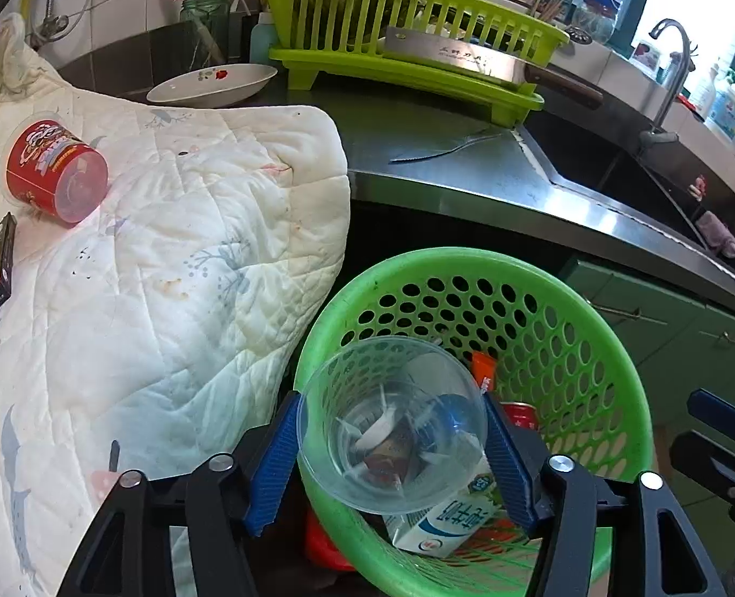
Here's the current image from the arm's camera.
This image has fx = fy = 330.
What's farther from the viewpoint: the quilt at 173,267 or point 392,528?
point 392,528
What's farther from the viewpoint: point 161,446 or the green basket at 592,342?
green basket at 592,342
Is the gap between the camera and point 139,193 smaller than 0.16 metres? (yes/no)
No
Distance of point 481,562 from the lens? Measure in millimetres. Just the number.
190
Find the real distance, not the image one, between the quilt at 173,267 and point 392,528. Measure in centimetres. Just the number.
24.7
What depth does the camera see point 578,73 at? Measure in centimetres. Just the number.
51.8
